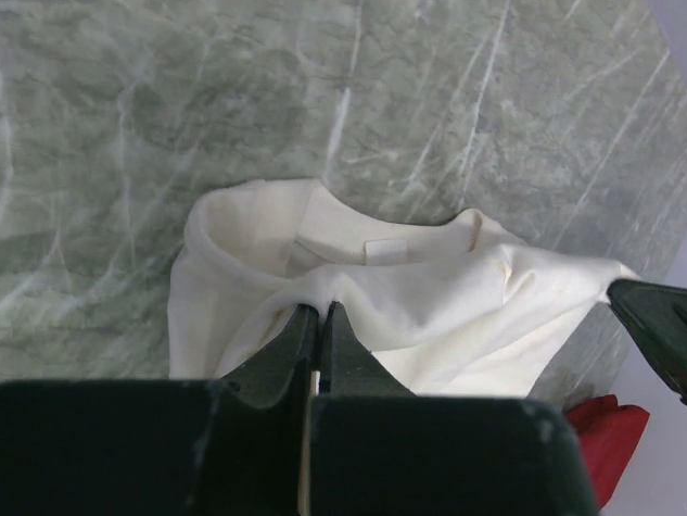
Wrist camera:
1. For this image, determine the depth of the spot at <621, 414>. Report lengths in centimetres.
54.9 centimetres.
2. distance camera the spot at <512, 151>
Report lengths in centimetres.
28.9 centimetres.
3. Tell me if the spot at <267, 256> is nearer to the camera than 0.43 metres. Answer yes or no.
Yes.
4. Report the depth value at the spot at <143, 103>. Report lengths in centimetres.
14.9 centimetres.
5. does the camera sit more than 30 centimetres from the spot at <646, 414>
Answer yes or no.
Yes.
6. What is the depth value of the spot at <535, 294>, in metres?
0.221 metres.
